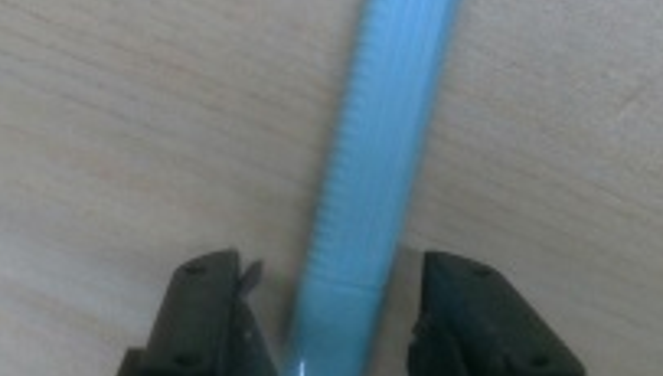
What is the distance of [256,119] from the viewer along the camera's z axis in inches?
4.30

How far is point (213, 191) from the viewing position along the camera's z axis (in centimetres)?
11.1

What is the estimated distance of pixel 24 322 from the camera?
0.372 ft

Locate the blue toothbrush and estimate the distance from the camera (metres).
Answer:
(377, 174), 0.109 metres

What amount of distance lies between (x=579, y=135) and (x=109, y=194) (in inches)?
2.85

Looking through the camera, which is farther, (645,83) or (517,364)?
(645,83)

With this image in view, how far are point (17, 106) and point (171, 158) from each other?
0.025m

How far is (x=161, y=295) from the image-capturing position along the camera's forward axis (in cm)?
11.3

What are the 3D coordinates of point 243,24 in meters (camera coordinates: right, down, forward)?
(-0.013, -0.024, 0.107)

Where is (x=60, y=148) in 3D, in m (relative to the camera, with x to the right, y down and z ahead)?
(-0.043, -0.006, 0.109)

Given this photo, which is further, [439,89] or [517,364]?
[439,89]

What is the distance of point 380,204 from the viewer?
110 millimetres

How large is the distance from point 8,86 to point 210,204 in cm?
3.6

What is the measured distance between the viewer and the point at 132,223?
0.111 meters

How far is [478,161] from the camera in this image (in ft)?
0.364

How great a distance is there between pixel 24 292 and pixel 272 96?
5.2cm

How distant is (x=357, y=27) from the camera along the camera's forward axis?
0.352ft
